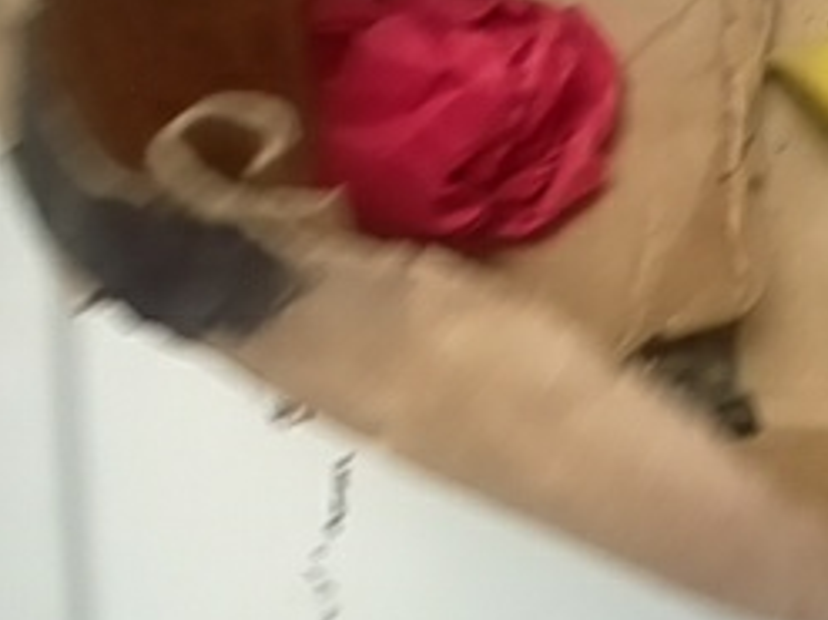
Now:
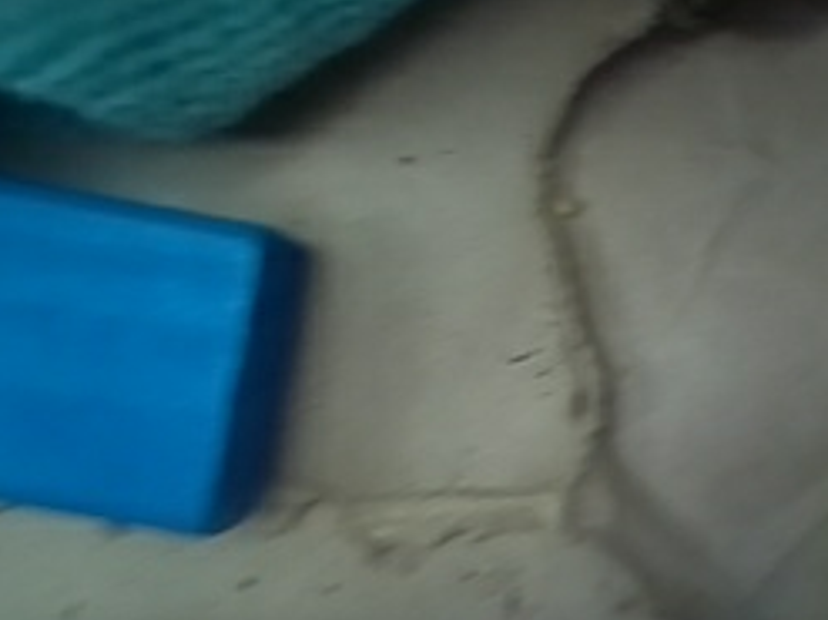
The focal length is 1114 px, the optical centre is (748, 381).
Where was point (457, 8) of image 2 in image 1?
out of view
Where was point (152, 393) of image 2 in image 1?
out of view
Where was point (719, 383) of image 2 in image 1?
out of view
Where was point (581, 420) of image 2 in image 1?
out of view
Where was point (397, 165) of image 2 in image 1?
out of view
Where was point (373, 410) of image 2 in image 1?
out of view
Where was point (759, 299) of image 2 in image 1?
out of view
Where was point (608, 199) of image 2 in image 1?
out of view
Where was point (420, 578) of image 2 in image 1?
out of view
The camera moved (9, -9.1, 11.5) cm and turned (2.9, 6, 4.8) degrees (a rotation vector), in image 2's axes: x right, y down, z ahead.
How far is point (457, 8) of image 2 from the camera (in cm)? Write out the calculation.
Same point in image 1: out of view, so can't triangulate
Depth by eye ≈ 11.4 cm
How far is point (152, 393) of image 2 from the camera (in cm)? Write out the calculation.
Same point in image 1: out of view, so can't triangulate
Depth by eye ≈ 10.0 cm
